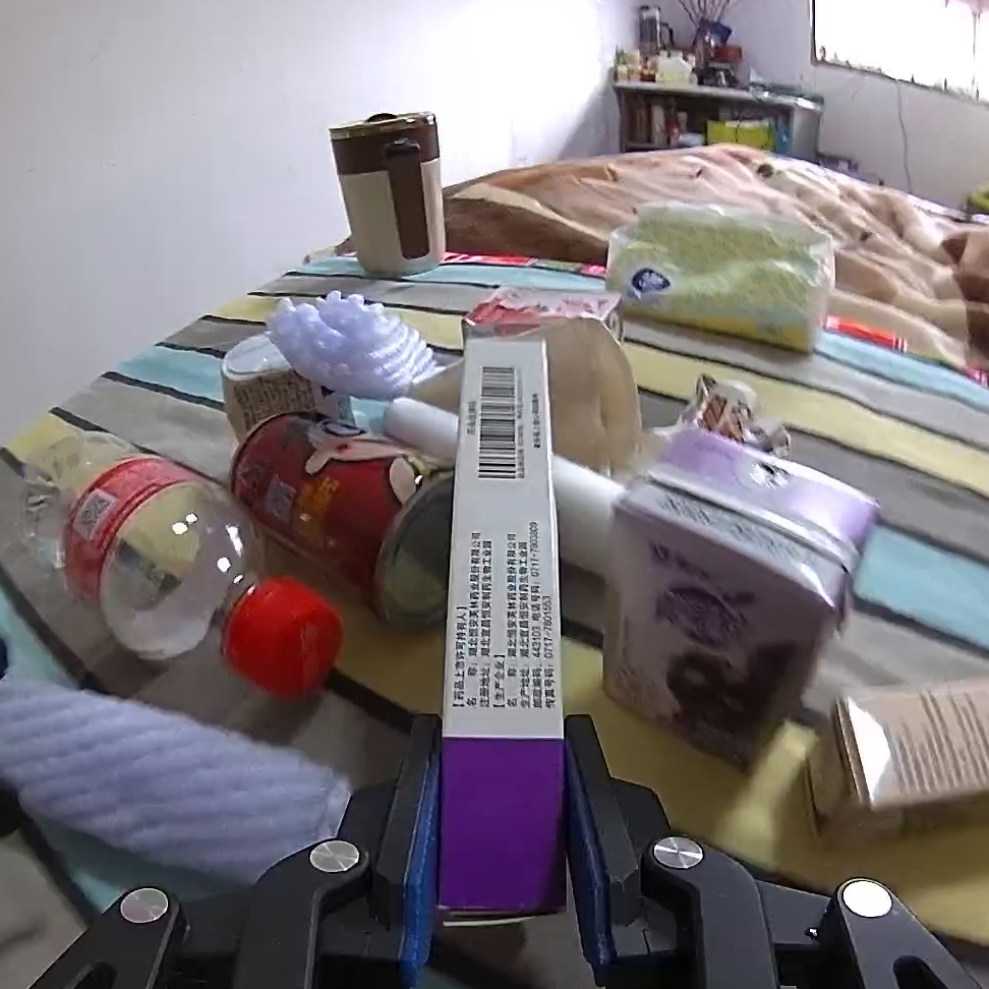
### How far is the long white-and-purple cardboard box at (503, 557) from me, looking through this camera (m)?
0.121 m

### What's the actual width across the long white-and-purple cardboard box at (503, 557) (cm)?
2.1 cm

